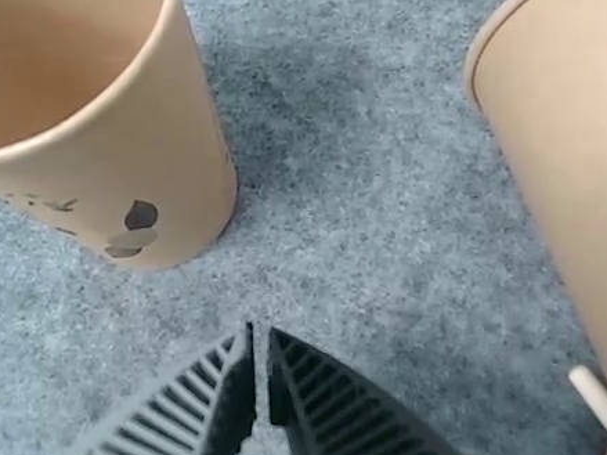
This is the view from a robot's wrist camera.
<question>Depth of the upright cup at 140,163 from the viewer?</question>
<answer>12.4 centimetres</answer>
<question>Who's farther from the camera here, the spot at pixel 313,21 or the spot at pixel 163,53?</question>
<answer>The spot at pixel 313,21</answer>
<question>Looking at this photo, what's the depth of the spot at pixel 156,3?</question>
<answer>13.7 centimetres</answer>
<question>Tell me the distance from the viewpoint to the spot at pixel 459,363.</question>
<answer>14.8 centimetres</answer>
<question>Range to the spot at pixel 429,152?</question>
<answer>16.9 centimetres</answer>
